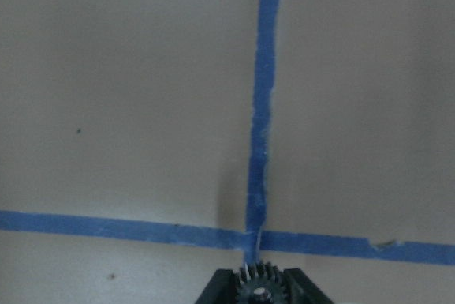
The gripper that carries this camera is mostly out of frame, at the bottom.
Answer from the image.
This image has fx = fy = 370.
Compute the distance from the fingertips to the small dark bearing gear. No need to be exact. The fingertips are 0.02 m from the small dark bearing gear.
